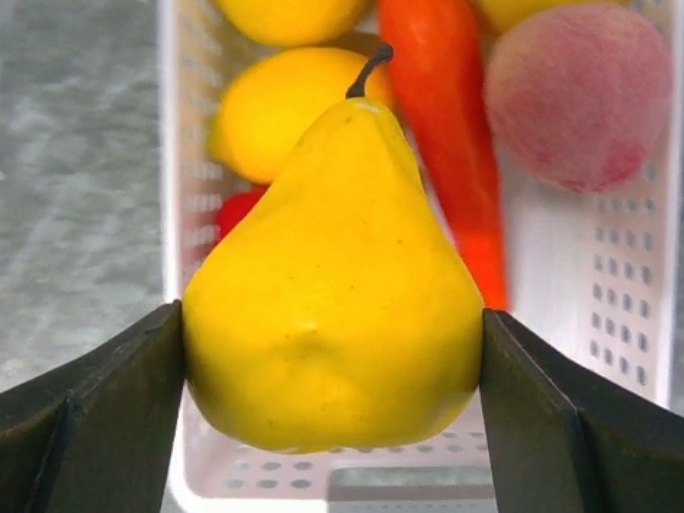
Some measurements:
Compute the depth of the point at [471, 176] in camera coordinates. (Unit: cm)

about 28.5 cm

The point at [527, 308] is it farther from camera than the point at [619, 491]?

yes

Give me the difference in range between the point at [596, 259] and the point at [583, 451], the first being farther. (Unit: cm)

about 24.2 cm

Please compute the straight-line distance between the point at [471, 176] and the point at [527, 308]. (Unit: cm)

about 9.3 cm

